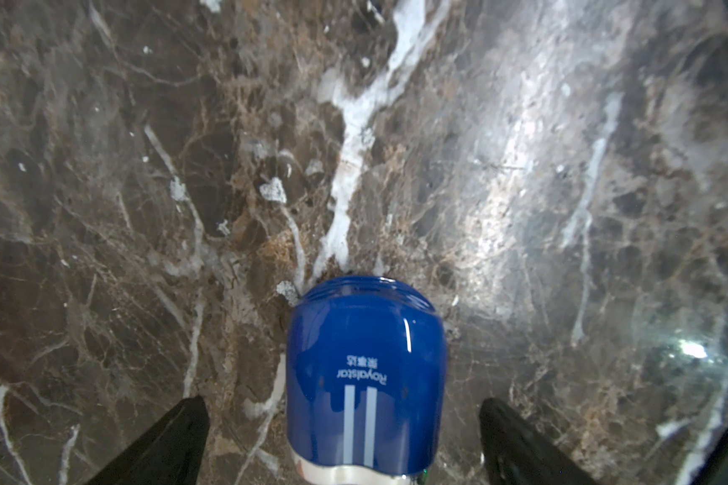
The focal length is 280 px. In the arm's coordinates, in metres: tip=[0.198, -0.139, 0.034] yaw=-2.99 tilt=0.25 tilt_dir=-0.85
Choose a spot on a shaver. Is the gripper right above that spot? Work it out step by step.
Shaver: pixel (364, 379)
Where the gripper would land: (342, 410)
Error right in the picture ≈ 0.007 m
Error up in the picture ≈ 0.014 m
Picture right, in the arm's axes = (cos(yaw), sin(yaw)) = (cos(-2.99), sin(-2.99)) = (-0.989, -0.151)
Picture up, in the arm's axes = (-sin(yaw), cos(yaw)) = (0.151, -0.989)
Move = error right × picture right + error up × picture up = 0.007 × (-0.989, -0.151) + 0.014 × (0.151, -0.989) = (-0.005, -0.015) m
New position = tip + move = (0.198, -0.139) + (-0.005, -0.015) = (0.193, -0.154) m
Length of the move = √((-0.005)² + (-0.015)²) = 0.016 m
Lined up (within 0.02 m)? 0.016 < 0.02, so yes
